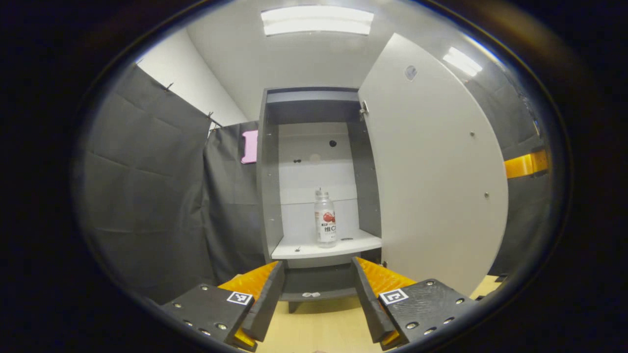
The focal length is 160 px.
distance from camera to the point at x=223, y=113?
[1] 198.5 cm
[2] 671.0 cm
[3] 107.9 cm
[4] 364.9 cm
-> 1
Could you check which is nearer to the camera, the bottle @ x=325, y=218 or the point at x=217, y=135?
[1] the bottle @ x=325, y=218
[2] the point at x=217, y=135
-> 1
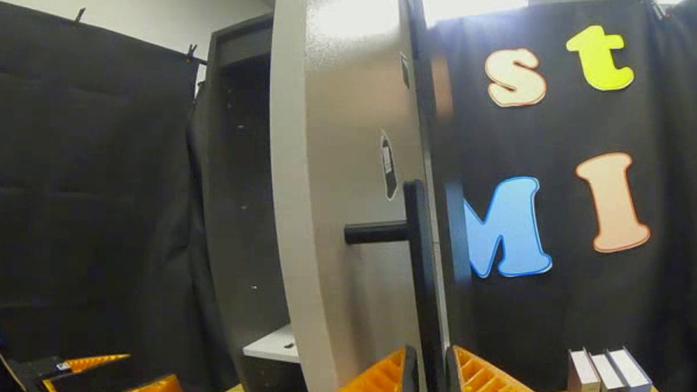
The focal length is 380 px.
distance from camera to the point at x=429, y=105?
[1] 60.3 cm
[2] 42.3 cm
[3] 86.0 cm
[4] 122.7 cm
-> 2
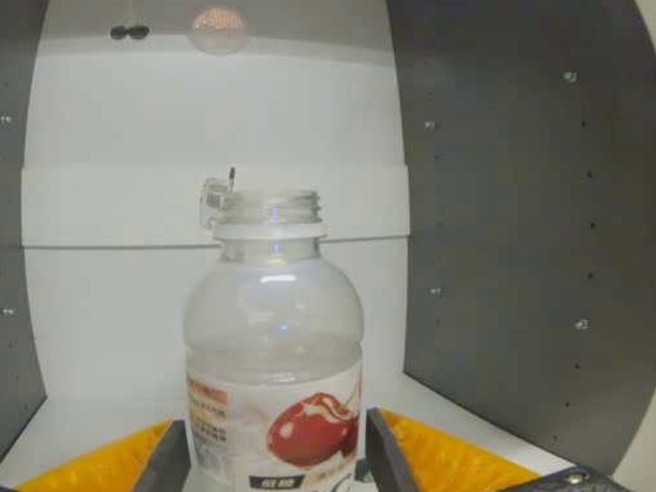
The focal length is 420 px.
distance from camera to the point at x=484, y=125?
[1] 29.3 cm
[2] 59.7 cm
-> 1
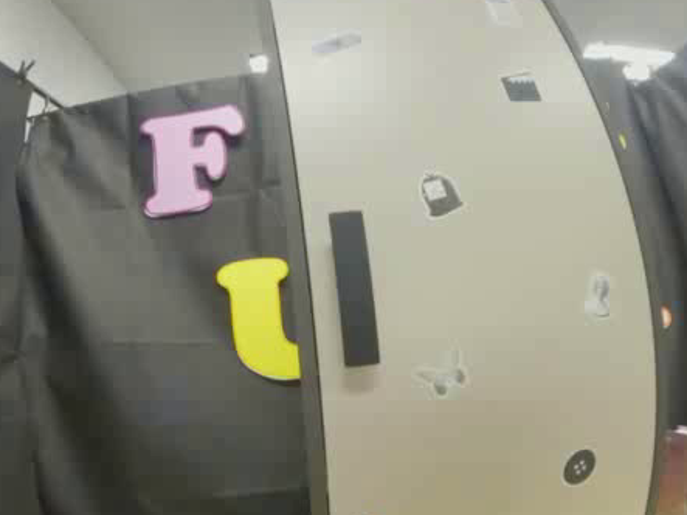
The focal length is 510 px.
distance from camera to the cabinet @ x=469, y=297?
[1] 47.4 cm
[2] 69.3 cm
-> 1
